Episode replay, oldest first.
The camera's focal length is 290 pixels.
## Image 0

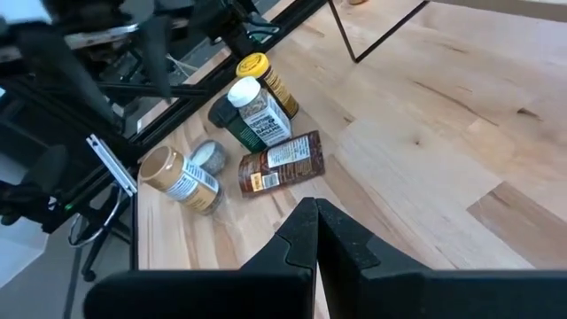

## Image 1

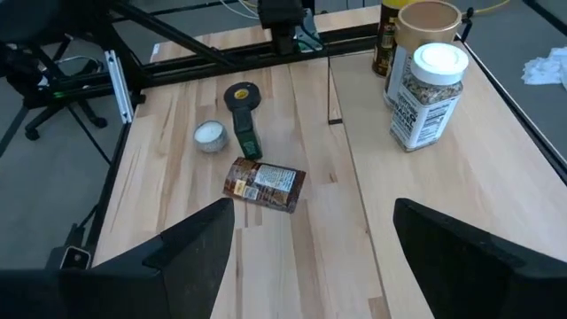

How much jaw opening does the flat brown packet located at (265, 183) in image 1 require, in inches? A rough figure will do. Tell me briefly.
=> Somewhere near 3 in.
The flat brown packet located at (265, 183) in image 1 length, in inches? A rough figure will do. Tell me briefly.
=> About 5 in, I think.
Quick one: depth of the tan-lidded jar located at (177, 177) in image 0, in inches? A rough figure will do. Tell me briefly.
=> 15 in, roughly.
